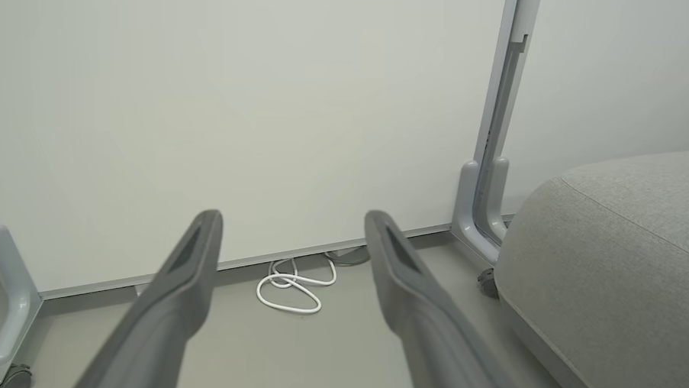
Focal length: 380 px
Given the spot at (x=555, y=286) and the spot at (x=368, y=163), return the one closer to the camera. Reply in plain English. The spot at (x=555, y=286) is the nearer one.
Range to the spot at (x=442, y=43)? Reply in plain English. 71.2 centimeters, roughly.
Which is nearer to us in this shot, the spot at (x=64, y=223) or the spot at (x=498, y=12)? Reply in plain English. The spot at (x=64, y=223) is closer.
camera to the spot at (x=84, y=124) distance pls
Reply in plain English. 56.2 centimeters from the camera.
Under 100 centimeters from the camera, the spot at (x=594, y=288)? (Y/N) Y
